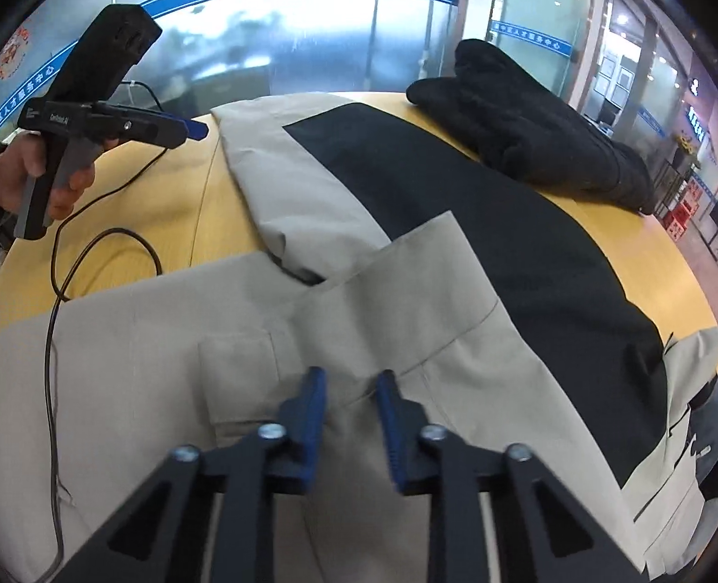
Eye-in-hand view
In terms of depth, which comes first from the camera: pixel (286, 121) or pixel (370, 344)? I'd say pixel (370, 344).
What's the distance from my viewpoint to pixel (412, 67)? Somewhere near 100.4 centimetres.
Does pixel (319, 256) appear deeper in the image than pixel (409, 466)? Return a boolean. True
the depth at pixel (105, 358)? Somewhere near 10.2 centimetres.
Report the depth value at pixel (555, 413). Looks like 9.9 centimetres.
